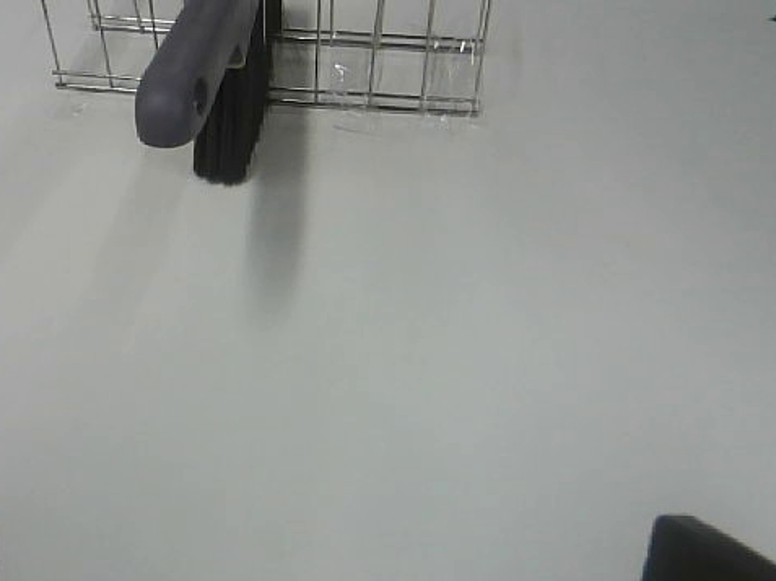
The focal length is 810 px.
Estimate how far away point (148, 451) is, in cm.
40.1
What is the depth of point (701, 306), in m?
0.460
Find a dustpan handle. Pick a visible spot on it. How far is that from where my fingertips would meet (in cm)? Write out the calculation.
Where the fingertips would meet: pixel (318, 574), depth ≈ 12.0 cm
Dustpan handle: pixel (207, 41), depth ≈ 37.8 cm
Forward = object depth − fingertip depth = 37.8 − 12.0 = 25.8 cm
Right of the fingertips ≈ -5.1 cm
Down from the fingertips ≈ -17.9 cm
Distance = √(forward² + right² + down²) = √(25.8² + (-5.1)² + (-17.9)²) = 31.8 cm
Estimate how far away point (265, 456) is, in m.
0.399
